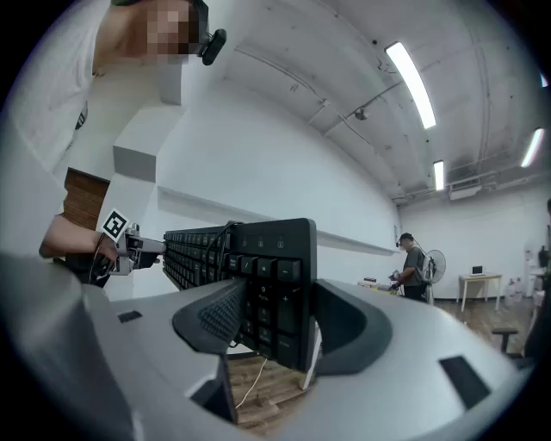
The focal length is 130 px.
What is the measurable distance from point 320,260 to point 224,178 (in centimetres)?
141.0

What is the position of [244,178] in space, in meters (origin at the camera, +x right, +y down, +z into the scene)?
(-0.286, -0.331, 1.093)

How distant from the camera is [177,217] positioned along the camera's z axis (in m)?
0.918

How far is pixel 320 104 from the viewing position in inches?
54.15

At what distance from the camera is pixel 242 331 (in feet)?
0.349

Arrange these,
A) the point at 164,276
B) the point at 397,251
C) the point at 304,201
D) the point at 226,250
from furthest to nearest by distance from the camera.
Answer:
the point at 397,251 > the point at 304,201 > the point at 164,276 > the point at 226,250

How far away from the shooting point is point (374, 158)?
6.575ft

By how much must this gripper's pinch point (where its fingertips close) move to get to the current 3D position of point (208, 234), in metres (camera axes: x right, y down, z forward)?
(-0.077, -0.031, 0.041)

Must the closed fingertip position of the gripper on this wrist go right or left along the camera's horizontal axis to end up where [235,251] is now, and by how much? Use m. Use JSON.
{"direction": "left", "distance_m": 0.035}

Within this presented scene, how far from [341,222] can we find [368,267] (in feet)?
4.239

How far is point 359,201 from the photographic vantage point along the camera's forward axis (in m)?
1.963

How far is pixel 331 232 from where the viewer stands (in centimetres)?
149.2

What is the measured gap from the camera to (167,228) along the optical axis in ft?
2.837

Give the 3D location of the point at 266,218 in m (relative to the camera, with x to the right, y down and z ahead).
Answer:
(-0.102, 0.016, 1.180)

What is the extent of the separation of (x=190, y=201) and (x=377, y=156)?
2891 mm

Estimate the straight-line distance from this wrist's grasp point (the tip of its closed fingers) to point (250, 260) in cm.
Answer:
2.2

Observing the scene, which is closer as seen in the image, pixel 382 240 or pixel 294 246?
pixel 294 246

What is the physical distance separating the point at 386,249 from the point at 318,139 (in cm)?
266.9

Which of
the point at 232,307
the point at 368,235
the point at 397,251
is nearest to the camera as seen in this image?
the point at 232,307

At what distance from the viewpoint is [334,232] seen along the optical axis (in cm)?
151.9

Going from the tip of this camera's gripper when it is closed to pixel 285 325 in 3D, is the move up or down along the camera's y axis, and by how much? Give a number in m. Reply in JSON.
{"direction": "down", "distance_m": 0.038}

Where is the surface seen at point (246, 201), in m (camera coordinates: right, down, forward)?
(-0.259, -0.122, 1.063)

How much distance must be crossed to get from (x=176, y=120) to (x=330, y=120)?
188.3cm

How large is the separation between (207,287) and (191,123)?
1.445 meters

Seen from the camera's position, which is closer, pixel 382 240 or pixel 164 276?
pixel 164 276

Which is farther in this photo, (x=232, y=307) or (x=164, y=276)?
(x=164, y=276)

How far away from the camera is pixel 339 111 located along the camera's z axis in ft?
4.481
